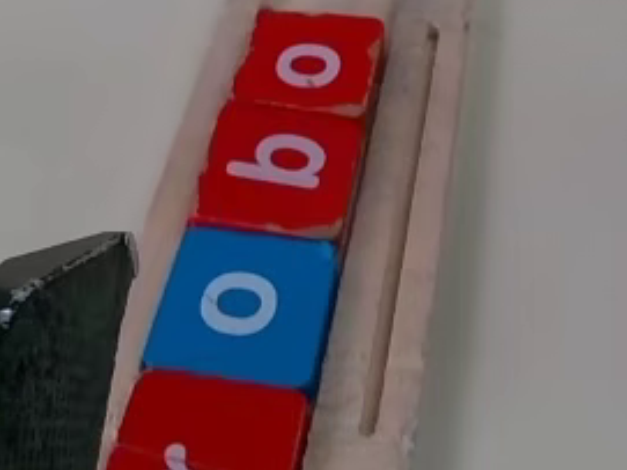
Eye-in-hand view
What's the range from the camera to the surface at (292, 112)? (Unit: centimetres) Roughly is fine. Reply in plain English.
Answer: I'd say 20 centimetres.
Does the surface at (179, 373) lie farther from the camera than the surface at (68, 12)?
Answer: no
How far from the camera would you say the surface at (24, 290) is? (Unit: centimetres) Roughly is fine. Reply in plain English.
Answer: Around 8 centimetres.
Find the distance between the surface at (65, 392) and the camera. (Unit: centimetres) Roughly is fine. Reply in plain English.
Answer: 8 centimetres from the camera.
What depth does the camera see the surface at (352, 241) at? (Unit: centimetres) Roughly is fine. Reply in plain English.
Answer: It's roughly 18 centimetres from the lens.
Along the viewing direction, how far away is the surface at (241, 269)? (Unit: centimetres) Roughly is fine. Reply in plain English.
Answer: It's 17 centimetres away.
